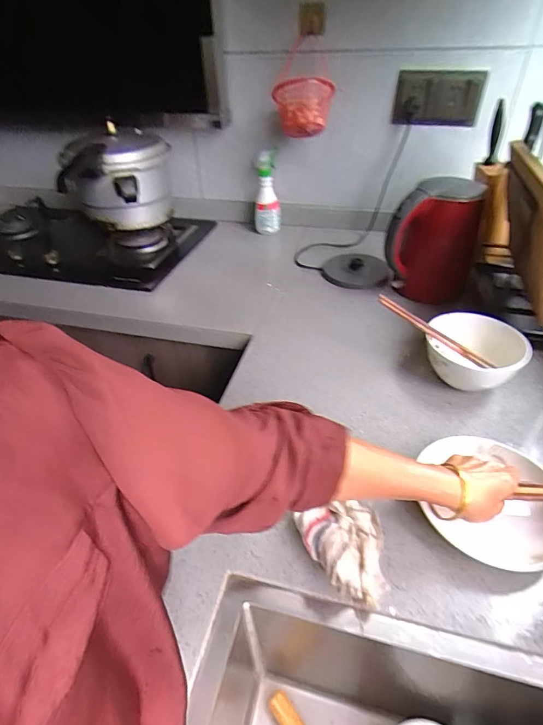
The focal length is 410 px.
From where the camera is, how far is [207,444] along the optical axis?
27.7 cm

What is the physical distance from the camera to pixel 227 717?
1.783ft

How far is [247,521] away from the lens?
14.18 inches

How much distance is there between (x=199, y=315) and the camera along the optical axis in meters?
0.894

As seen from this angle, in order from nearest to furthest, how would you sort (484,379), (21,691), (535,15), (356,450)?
(21,691) < (356,450) < (484,379) < (535,15)

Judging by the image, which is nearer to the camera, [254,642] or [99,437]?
[99,437]

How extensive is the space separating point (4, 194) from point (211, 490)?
167.5 cm

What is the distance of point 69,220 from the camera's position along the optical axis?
1398 mm

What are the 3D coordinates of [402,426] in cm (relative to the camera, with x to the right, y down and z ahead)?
(20.2, 9.9, 62.9)

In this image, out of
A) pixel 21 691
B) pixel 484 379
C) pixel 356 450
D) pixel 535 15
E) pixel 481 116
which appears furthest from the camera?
pixel 481 116

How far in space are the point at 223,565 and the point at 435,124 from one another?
1.203m

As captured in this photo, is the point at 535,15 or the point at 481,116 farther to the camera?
the point at 481,116

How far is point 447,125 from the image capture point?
3.575 ft

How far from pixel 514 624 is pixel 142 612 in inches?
15.28

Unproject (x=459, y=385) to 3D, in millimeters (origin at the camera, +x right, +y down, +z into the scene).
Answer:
(308, 38, 670)

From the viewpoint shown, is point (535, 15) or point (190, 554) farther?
point (535, 15)

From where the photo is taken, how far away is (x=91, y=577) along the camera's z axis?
0.668 feet

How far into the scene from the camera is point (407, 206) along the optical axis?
0.829m

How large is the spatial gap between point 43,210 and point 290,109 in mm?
953

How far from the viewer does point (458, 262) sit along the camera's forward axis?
994 mm

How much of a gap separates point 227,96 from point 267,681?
4.020ft

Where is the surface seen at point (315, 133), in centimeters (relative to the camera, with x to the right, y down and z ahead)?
(11.2, -58.1, 103.8)

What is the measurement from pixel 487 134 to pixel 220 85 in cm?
68.7
